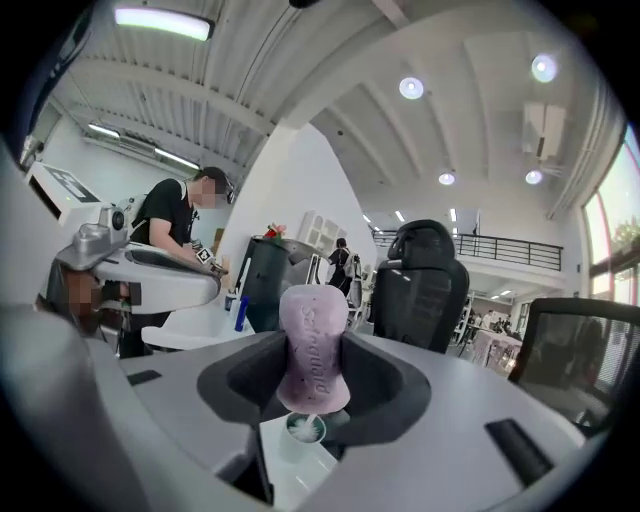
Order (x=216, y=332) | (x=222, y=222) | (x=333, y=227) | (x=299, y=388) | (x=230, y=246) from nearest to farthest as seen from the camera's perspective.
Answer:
1. (x=299, y=388)
2. (x=216, y=332)
3. (x=230, y=246)
4. (x=333, y=227)
5. (x=222, y=222)

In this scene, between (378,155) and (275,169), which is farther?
(378,155)

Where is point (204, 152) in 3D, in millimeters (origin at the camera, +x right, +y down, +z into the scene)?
(-2235, -2134, 2220)

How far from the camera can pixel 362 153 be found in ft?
15.180

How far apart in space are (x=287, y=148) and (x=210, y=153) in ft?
7.529

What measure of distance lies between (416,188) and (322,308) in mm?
6564

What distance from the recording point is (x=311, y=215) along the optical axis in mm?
2533

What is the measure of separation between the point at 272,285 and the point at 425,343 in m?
0.966

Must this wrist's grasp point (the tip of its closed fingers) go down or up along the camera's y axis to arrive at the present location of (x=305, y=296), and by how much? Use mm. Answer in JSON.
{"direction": "up", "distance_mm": 28}

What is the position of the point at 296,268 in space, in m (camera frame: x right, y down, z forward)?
(-0.154, 0.069, 1.133)

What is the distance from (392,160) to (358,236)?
3.584 metres

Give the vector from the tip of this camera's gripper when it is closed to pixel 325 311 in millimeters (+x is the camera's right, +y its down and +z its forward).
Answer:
(13, -20, -13)

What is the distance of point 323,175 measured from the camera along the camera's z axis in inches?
104.54

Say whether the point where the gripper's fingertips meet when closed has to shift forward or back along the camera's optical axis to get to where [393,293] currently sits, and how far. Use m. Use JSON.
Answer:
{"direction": "forward", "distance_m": 0.459}

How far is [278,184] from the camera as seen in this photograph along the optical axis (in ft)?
7.080

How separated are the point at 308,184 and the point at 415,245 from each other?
7.915 ft

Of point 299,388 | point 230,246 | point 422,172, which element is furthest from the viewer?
point 422,172

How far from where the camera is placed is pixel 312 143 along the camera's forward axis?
239.2 centimetres

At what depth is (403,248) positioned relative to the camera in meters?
0.505

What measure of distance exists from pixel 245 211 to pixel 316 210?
61.88 inches

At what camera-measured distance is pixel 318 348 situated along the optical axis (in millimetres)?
87

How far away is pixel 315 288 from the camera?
0.103m

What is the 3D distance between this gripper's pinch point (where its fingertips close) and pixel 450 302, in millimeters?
397

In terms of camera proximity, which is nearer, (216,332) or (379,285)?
(216,332)

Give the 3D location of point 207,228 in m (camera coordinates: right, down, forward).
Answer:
(-2.578, -0.733, 3.083)

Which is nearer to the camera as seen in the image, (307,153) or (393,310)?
(393,310)

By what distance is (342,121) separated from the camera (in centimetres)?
359.5
